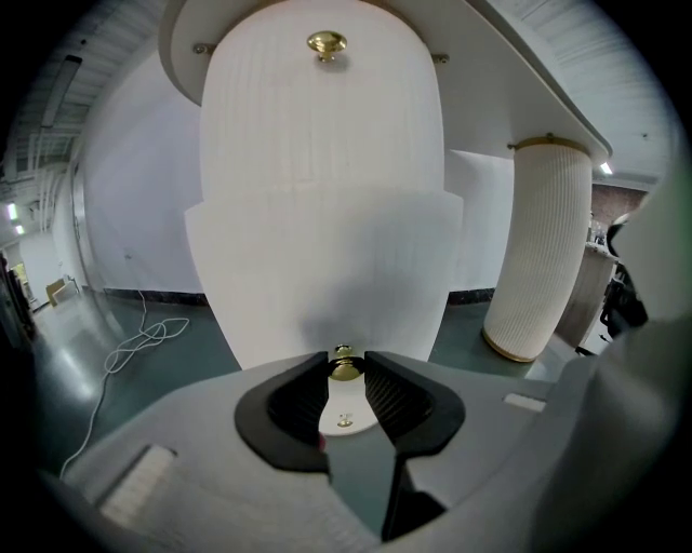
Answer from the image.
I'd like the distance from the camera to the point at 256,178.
I'd estimate 4.2in.
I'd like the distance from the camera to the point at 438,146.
I'd estimate 5.0in.
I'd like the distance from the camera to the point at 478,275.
I'd estimate 28.4in.
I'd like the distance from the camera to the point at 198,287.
I'd estimate 30.3in.
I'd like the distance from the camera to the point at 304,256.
I'd estimate 4.0in.
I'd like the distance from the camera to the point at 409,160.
I'd estimate 4.5in.
